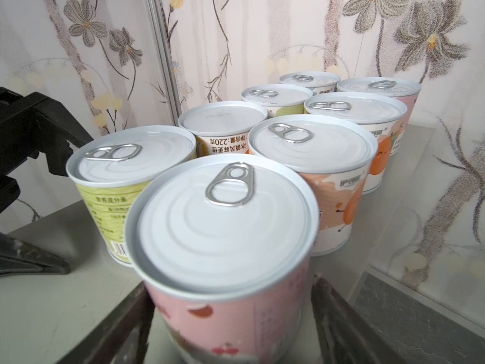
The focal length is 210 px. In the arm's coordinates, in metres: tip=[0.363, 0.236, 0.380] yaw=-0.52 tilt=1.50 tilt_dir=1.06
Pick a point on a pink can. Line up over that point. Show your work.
Pink can: pixel (223, 226)
Where the gripper would land: (230, 292)
Error right in the image ~ 0.000 m
Error up in the image ~ 0.001 m
Image right, in the arm's axes = (cos(yaw), sin(yaw)) = (cos(-0.52), sin(-0.52)) = (0.868, -0.497)
Image up, in the arm's axes = (-sin(yaw), cos(yaw)) = (0.497, 0.868)
Move = error right * image right + error up * image up = 0.000 * (0.868, -0.497) + 0.001 * (0.497, 0.868) = (0.000, 0.001) m
New position = tip + move = (0.363, 0.236) + (0.000, 0.001) = (0.363, 0.237) m
Length of the move = sqrt(0.000**2 + 0.001**2) = 0.001 m
Already lined up (within 0.02 m)? 0.001 < 0.02, so yes
